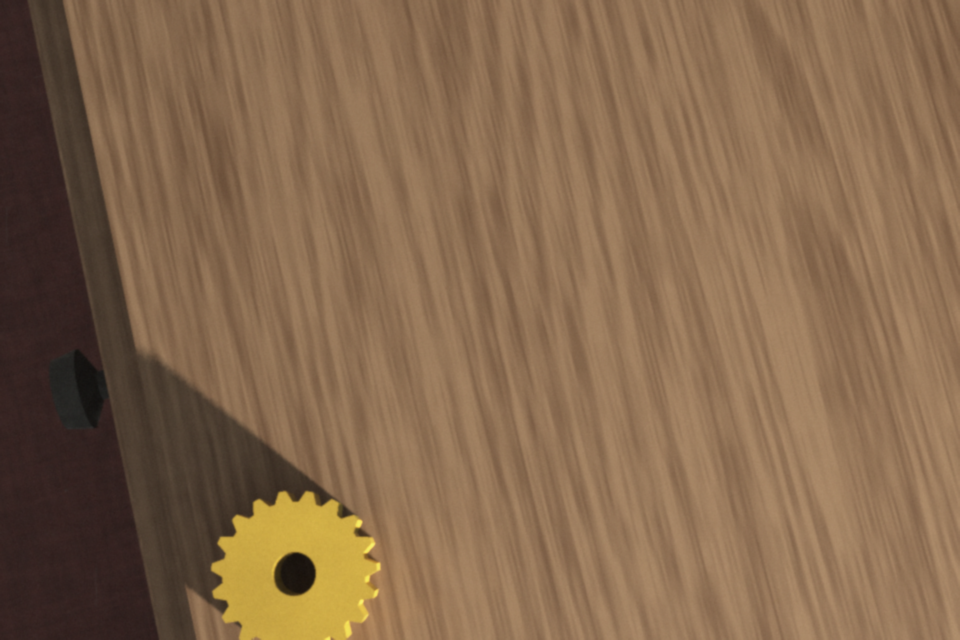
Would you say the point at (x=851, y=4) lies more than 70 centimeters from where the camera is? Write 1 for yes and 0 for no. 0
Quick one: depth of the gear located at (x=267, y=555), in cm? The gear located at (x=267, y=555) sits 41.7 centimeters from the camera.
Estimate the distance between the camera and the point at (x=344, y=138). Give it in cm. Along the camera's viewing axis, the point at (x=344, y=138) is 45.6 centimeters out.
Please give distance of the gear located at (x=267, y=555) from the point at (x=344, y=138). Give it in cm. The estimated distance from the point at (x=344, y=138) to the gear located at (x=267, y=555) is 12.7 centimeters.
Estimate the distance between the camera and the point at (x=792, y=171). Give it in cm. From the look of it, the point at (x=792, y=171) is 45.8 centimeters from the camera.
So how far is the point at (x=111, y=152) from the point at (x=448, y=394), in cm? Straight-line distance, the point at (x=111, y=152) to the point at (x=448, y=394): 12.4 centimeters.
Would you say the point at (x=775, y=592) lies more than 83 centimeters from where the camera is? Write 1 for yes and 0 for no. 0
How far off is the point at (x=448, y=394) from whoever took this picture, in cm? The point at (x=448, y=394) lies at roughly 44.6 centimeters from the camera.
